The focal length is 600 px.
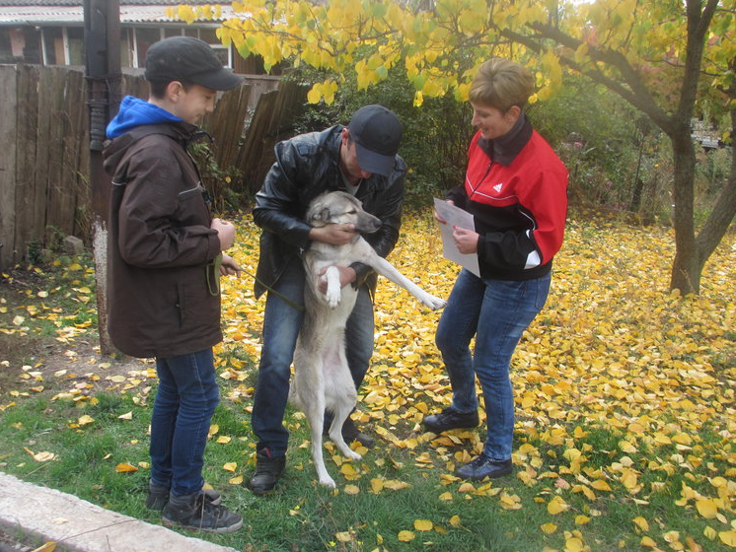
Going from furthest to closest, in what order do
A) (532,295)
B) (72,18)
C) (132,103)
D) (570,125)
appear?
(72,18), (570,125), (532,295), (132,103)

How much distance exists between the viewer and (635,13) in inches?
197

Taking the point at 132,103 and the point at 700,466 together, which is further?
the point at 700,466

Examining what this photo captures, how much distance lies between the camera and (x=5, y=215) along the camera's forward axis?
6154mm

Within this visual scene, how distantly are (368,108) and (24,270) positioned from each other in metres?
5.00

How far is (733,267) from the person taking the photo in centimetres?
810

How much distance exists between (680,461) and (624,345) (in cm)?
200

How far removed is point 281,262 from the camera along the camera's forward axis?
3096 millimetres

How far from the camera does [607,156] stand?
11.5 metres

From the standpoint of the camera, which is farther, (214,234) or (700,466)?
(700,466)

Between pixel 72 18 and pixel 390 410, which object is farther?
pixel 72 18

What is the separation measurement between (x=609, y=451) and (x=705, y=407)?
1.16m

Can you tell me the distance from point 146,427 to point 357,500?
1.43m

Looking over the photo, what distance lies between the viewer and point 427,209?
1032 cm

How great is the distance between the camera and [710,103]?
9.07 meters

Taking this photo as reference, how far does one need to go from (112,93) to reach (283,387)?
2.39m

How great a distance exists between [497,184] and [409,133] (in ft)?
23.9

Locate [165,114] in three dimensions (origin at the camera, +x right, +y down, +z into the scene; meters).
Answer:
(-0.78, -0.62, 2.33)

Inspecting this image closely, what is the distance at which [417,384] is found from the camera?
4.44m

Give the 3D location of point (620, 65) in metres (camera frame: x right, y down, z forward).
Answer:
(2.14, -1.79, 5.13)

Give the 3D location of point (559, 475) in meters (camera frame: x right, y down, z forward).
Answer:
(1.09, 1.13, 3.41)

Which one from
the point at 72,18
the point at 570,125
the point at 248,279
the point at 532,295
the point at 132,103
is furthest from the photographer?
the point at 72,18

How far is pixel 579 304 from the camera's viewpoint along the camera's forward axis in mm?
6304
